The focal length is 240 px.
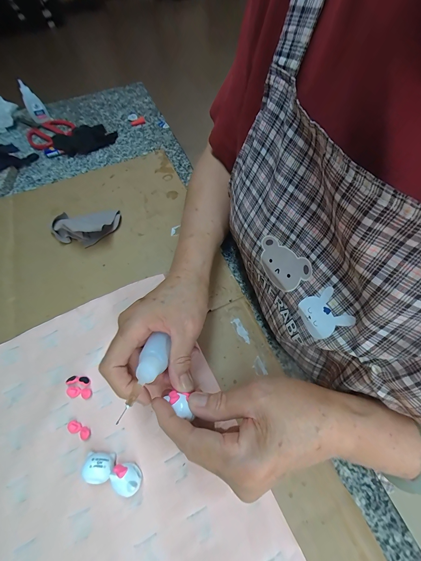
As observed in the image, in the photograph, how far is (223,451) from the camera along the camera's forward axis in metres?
0.149

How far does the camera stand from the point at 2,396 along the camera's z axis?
253mm

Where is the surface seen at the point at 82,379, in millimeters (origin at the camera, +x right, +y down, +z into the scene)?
(-133, 103, 252)

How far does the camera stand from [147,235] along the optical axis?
0.351 meters

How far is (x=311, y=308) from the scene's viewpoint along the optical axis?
18.5 cm

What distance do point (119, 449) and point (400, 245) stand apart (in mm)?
274

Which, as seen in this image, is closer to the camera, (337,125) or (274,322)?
(337,125)

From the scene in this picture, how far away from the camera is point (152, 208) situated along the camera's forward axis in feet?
1.247

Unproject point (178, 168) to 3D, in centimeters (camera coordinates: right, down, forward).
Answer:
(-5.8, -20.3, 43.7)

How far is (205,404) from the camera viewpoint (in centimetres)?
18.5

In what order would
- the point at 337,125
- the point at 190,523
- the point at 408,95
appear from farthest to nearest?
the point at 190,523 > the point at 337,125 > the point at 408,95

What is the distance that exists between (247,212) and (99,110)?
0.548m

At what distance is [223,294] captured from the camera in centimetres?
30.1

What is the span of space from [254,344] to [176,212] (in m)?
0.227

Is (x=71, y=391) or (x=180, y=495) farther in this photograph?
(x=71, y=391)

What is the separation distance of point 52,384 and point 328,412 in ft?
0.868

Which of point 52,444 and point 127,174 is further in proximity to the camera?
point 127,174

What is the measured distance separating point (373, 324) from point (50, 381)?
302mm

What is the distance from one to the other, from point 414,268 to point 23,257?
433 mm

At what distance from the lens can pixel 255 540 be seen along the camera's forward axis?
190 millimetres

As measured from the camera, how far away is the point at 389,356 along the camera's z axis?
0.146 meters

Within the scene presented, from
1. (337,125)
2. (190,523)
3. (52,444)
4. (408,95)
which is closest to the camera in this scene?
(408,95)

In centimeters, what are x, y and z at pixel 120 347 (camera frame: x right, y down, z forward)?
(-6.9, 5.1, 18.3)
